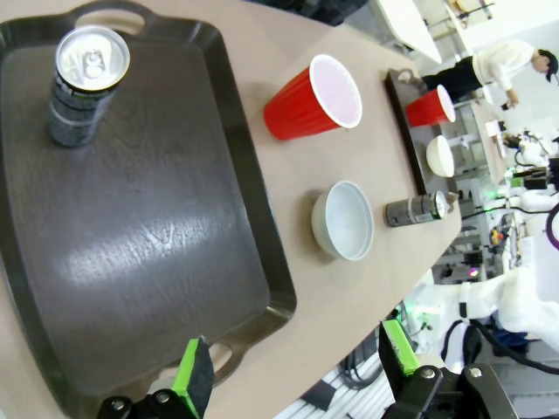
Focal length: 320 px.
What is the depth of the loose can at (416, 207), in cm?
58.1
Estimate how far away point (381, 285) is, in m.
0.561
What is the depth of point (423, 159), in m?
0.740
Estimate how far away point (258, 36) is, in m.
0.467
